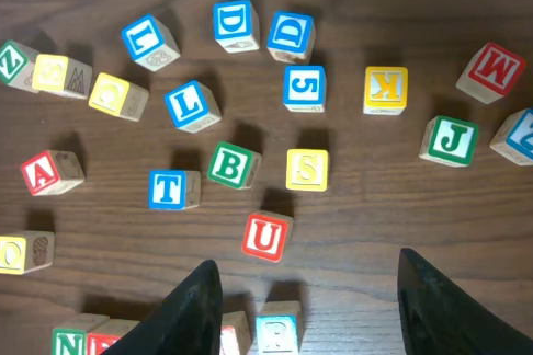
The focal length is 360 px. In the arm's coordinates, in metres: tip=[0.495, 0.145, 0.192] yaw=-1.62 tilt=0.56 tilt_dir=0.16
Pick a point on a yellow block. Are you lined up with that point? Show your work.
Yellow block: at (308, 161)
Going straight down, the gripper lands at: (332, 228)
Gap right in the picture ~ -0.016 m
Gap up in the picture ~ 0.050 m
Picture right, in the arm's axes = (cos(yaw), sin(yaw)) = (cos(-1.62), sin(-1.62)) = (-0.049, -0.999)
Picture up, in the arm's axes = (-sin(yaw), cos(yaw)) = (0.999, -0.049)
Move = gap right * picture right + gap up * picture up = -0.016 * (-0.049, -0.999) + 0.050 * (0.999, -0.049) = (0.051, 0.014) m
New position = tip + move = (0.495, 0.145) + (0.051, 0.014) = (0.546, 0.159) m
Length of the move = sqrt(0.051**2 + 0.014**2) = 0.053 m
Lined up (within 0.02 m)? 0.053 >= 0.02, so no
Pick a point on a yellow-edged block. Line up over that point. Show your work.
Yellow-edged block: at (53, 64)
Going straight down, the gripper lands at: (332, 228)
Gap right in the picture ~ -0.233 m
Gap up in the picture ~ 0.135 m
Picture right, in the arm's axes = (cos(yaw), sin(yaw)) = (cos(-1.62), sin(-1.62)) = (-0.049, -0.999)
Picture up, in the arm's axes = (-sin(yaw), cos(yaw)) = (0.999, -0.049)
Move = gap right * picture right + gap up * picture up = -0.233 * (-0.049, -0.999) + 0.135 * (0.999, -0.049) = (0.146, 0.226) m
New position = tip + move = (0.495, 0.145) + (0.146, 0.226) = (0.641, 0.371) m
Length of the move = sqrt(0.146**2 + 0.226**2) = 0.269 m
Already lined up (within 0.02 m)? 0.269 >= 0.02, so no
